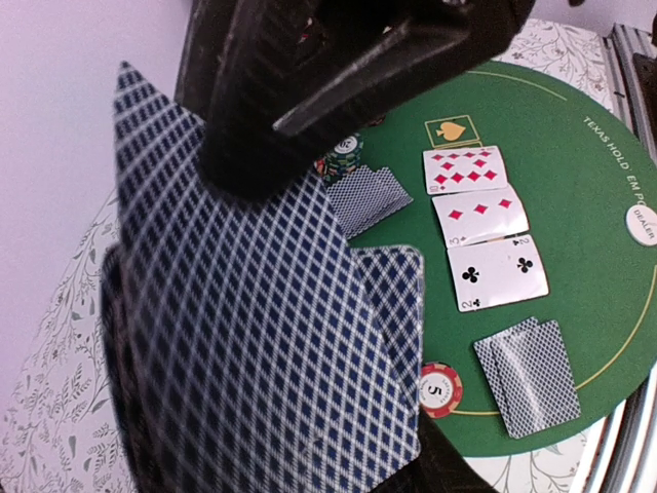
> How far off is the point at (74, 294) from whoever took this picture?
Seen from the camera, the point at (74, 294) lies at a depth of 43.3 cm.
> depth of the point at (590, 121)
In camera coordinates, the point at (590, 121) has a depth of 32.5 cm.
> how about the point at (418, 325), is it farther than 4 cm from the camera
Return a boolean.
true
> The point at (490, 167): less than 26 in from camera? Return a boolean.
true
